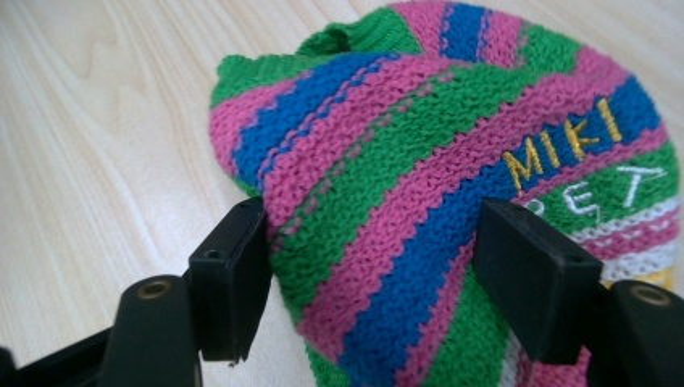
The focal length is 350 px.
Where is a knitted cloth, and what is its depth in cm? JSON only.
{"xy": [437, 107], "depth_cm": 8.1}
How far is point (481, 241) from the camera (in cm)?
8.4
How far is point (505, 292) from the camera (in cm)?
7.5
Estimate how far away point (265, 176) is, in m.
0.084
